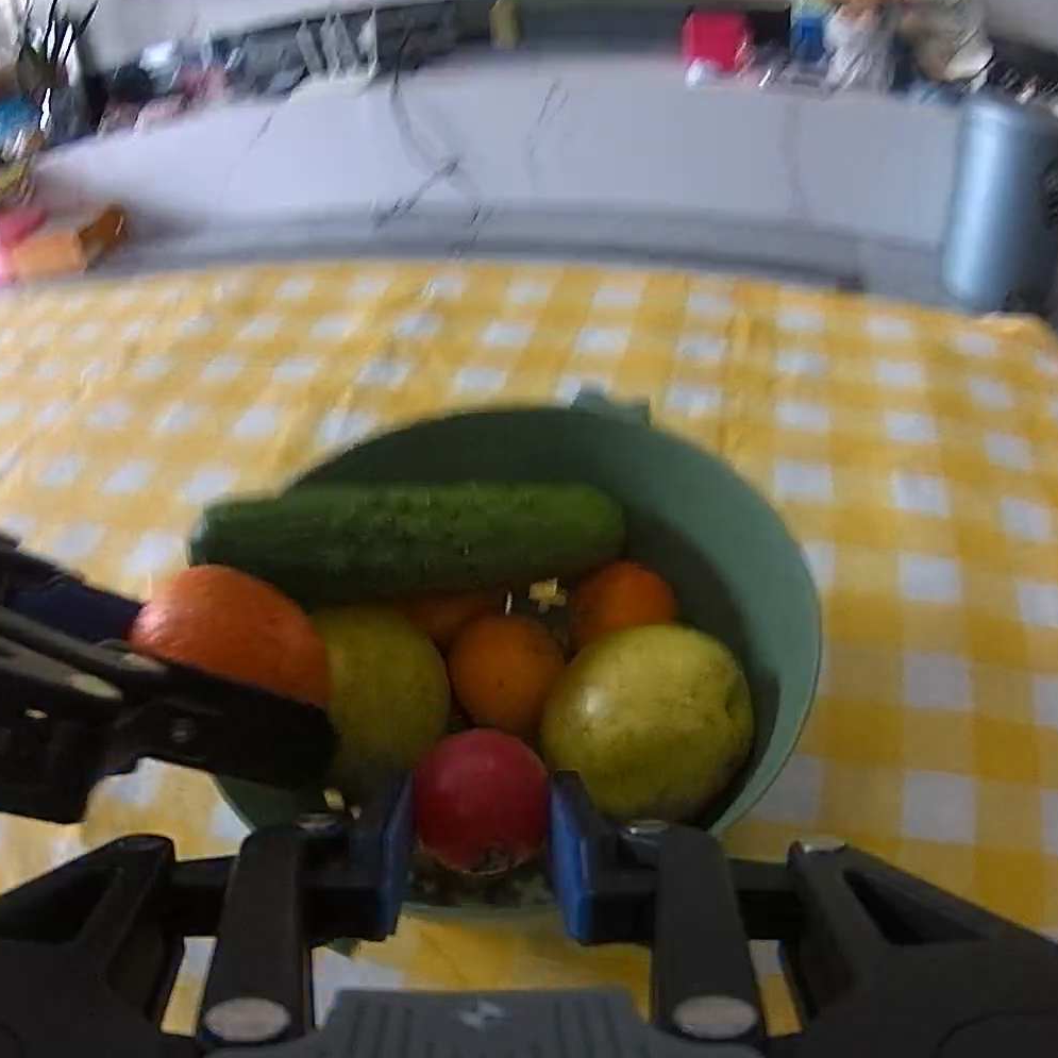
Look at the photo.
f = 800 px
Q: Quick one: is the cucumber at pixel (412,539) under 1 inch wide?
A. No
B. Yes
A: A
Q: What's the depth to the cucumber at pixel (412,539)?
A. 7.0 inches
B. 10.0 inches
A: B
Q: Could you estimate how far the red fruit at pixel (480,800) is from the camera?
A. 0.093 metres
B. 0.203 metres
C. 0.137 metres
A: C
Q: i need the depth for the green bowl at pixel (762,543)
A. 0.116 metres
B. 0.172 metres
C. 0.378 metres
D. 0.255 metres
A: D
